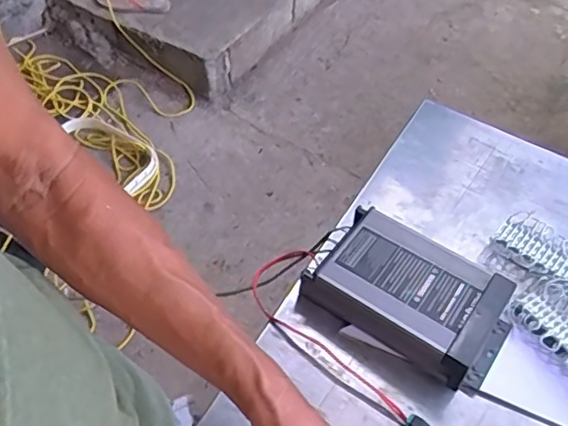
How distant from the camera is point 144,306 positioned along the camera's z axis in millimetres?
399

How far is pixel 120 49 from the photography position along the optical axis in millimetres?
1868

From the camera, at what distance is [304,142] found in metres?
1.806

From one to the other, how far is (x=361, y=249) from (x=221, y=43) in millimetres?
1350

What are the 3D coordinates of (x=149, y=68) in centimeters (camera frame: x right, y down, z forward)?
(-41.8, -45.0, 184.4)

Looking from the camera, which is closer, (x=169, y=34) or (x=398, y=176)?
(x=398, y=176)

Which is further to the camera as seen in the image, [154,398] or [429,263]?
[429,263]

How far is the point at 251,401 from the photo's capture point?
0.391 metres

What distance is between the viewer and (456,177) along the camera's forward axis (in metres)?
0.711

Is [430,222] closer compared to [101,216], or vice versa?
[101,216]

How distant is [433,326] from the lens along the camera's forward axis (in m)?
0.526

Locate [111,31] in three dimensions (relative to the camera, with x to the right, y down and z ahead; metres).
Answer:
(-0.544, -0.574, 1.868)

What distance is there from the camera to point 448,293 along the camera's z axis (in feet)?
1.816

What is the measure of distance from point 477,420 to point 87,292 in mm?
357

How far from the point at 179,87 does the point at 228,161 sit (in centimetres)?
29.9

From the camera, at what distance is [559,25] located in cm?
240.6

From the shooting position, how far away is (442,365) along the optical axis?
51.9cm

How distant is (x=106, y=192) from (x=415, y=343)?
0.300 metres

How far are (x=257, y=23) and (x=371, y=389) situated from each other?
1553 millimetres

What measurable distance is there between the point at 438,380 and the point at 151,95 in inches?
59.56

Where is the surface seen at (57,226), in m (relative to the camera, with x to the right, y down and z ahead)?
(-0.150, 0.009, 0.394)

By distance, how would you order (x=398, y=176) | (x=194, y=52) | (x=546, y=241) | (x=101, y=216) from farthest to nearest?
(x=194, y=52) → (x=398, y=176) → (x=546, y=241) → (x=101, y=216)

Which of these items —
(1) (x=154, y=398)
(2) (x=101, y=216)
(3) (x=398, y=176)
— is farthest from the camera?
(3) (x=398, y=176)
